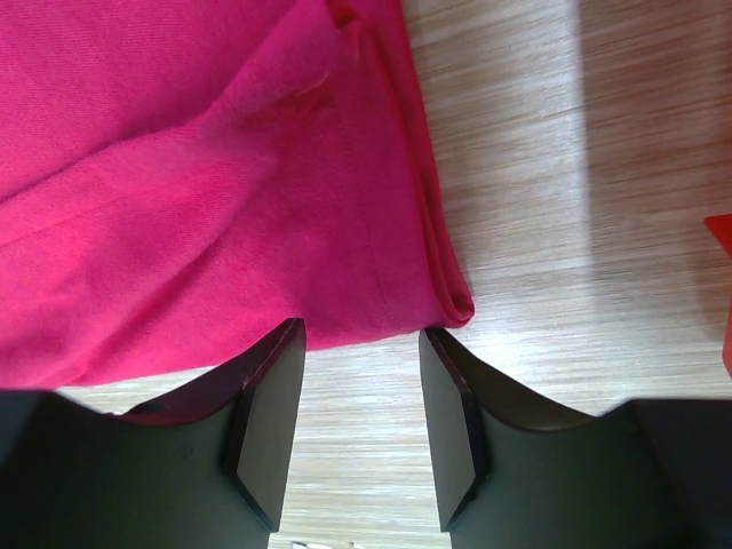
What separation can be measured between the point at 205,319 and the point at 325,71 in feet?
0.328

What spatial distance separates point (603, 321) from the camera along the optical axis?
0.469 ft

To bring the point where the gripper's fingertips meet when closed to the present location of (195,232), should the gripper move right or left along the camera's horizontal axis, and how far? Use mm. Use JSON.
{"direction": "left", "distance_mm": 53}

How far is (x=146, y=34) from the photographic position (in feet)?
0.368

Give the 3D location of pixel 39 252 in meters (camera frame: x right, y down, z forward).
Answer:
(-0.123, -0.008, 0.165)

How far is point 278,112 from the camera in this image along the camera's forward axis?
0.119 meters

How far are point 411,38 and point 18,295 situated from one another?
7.09 inches

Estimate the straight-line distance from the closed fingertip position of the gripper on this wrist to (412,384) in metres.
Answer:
0.044

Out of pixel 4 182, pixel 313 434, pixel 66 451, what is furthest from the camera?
pixel 313 434

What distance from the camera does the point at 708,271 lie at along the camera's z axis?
12.6 centimetres

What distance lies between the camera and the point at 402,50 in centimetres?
10.5

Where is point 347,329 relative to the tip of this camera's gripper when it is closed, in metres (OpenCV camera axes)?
(-0.004, 0.002, 0.007)

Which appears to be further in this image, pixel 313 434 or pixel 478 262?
pixel 313 434

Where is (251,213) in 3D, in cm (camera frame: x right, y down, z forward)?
(-3.7, -1.9, 14.1)

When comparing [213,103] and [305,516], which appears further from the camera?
[305,516]

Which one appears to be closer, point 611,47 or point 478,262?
point 611,47

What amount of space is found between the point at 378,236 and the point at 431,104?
1.62 inches

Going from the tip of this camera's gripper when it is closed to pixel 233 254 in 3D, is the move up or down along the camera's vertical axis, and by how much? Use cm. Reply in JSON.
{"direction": "up", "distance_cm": 2.4}

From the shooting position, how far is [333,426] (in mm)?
206

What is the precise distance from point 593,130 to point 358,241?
0.229ft

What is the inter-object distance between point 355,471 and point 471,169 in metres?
0.170

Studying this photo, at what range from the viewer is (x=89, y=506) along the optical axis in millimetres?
41

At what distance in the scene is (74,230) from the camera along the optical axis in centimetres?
15.7

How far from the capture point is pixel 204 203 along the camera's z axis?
0.139m

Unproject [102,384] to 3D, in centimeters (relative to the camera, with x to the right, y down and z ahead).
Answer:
(-13.2, 5.5, 22.1)

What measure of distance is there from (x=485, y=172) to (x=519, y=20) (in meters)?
0.037

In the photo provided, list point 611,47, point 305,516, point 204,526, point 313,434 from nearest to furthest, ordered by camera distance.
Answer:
1. point 204,526
2. point 611,47
3. point 313,434
4. point 305,516
